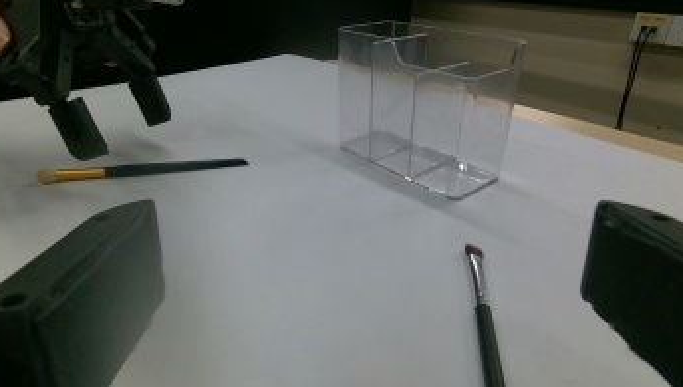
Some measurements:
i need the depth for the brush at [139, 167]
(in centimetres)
33.1 centimetres
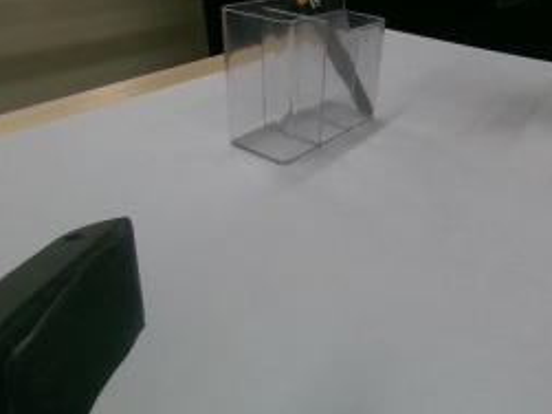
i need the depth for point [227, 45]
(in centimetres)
32.9 centimetres
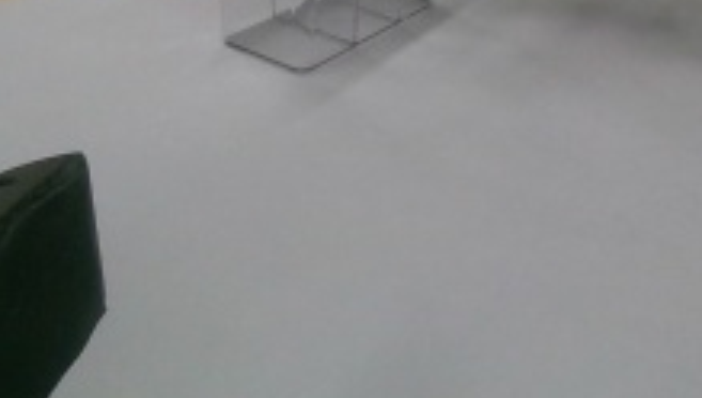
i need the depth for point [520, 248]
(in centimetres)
24.6 centimetres
